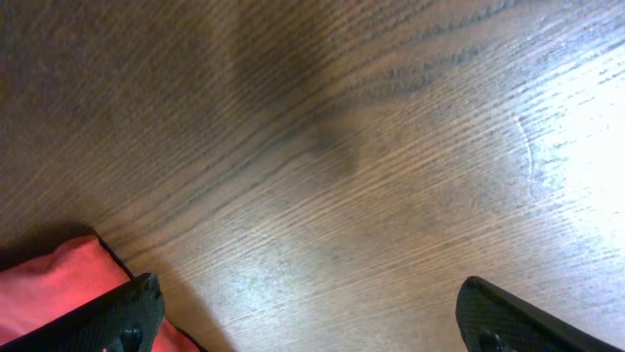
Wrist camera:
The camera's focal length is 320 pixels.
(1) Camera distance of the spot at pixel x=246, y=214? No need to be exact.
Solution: Around 16 cm.
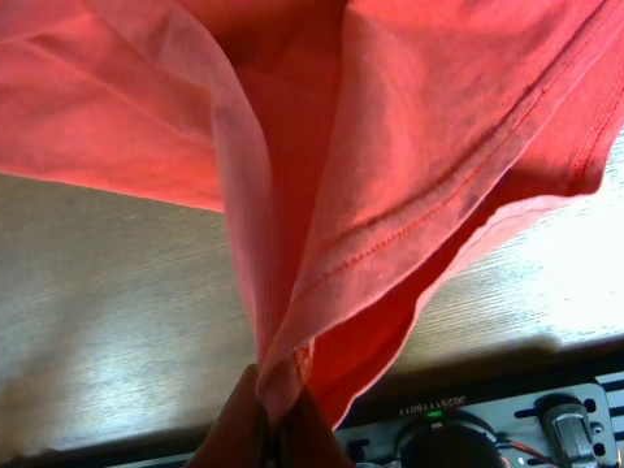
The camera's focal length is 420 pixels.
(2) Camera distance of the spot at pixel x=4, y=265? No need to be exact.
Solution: Around 31 cm.
